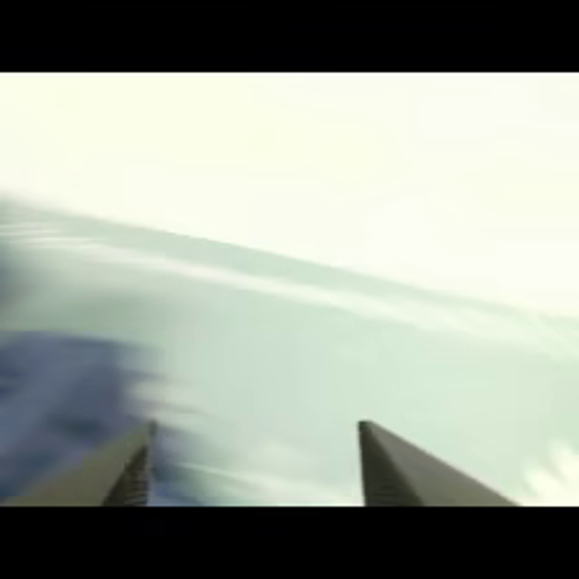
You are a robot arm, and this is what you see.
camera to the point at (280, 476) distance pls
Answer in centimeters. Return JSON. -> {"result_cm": 35.8}
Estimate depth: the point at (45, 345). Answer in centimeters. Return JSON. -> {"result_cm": 36.6}
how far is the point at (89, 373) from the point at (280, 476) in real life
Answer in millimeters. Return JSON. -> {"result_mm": 133}
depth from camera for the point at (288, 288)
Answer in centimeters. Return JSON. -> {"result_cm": 34.4}
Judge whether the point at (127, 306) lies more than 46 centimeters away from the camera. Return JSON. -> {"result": false}
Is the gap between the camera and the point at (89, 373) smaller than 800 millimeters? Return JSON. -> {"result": true}
